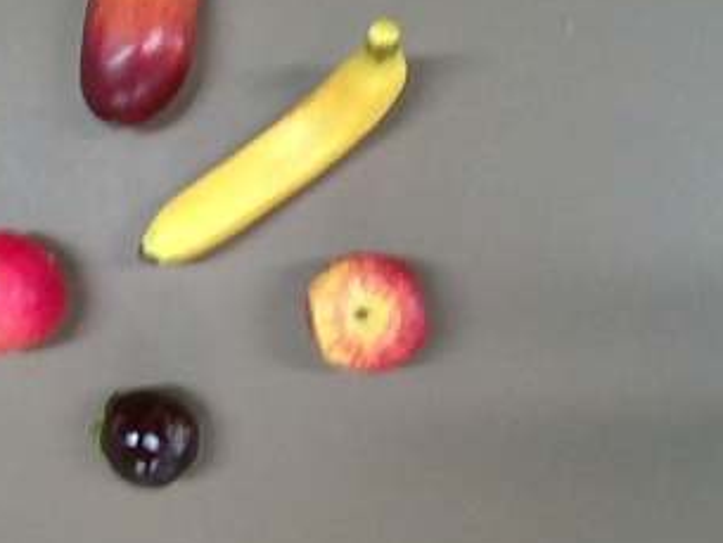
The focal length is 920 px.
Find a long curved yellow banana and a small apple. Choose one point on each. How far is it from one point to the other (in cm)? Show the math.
Long curved yellow banana: at (242, 190), depth ~ 53.3 cm
Small apple: at (368, 321), depth ~ 50.9 cm
Difference across the image ~ 10.3 cm
Depth difference = 53.3 - 50.9 = 2.4 cm
Straight-line distance = sqrt(difference across the image**2 + depth difference**2) = sqrt(10.3**2 + 2.4**2) = 10.6 cm
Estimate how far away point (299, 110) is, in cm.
53.2
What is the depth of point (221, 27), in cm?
56.8
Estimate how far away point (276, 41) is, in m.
0.56
